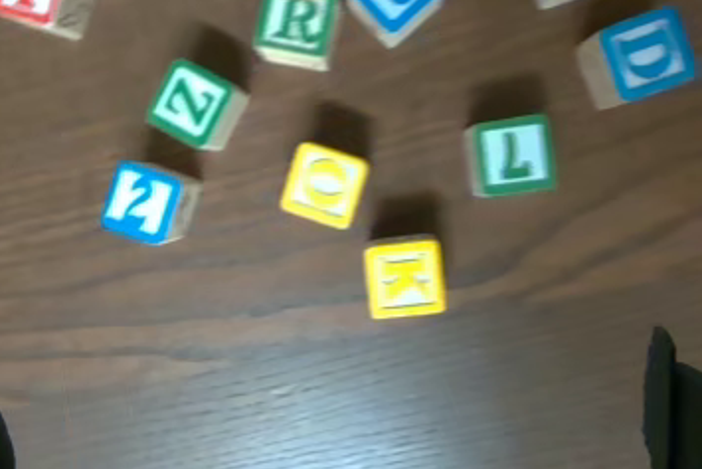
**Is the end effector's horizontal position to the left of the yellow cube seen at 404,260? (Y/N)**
Y

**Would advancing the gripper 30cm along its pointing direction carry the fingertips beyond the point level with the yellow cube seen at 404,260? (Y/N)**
Y

